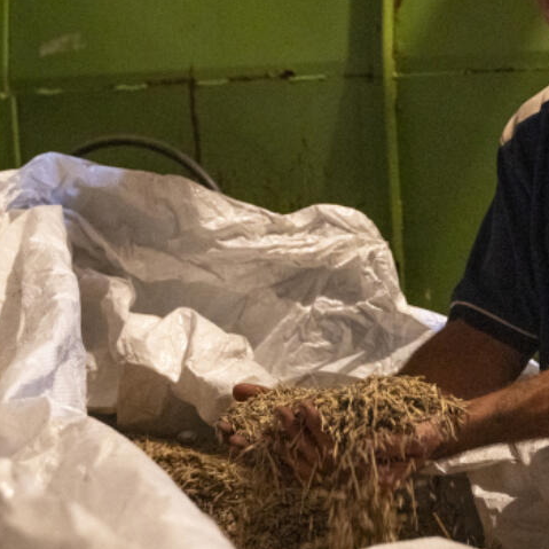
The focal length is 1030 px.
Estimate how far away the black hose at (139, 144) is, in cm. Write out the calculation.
Opposite edges: (71, 151), (221, 189)
Actual size ≈ 33.7 cm
Size in the image = √((221 − 71)² + (189 − 151)²) = 155 px
Distance from the camera = focal length × actual size / size in the image = 1030 × 33.7 / 155 = 223.9 cm
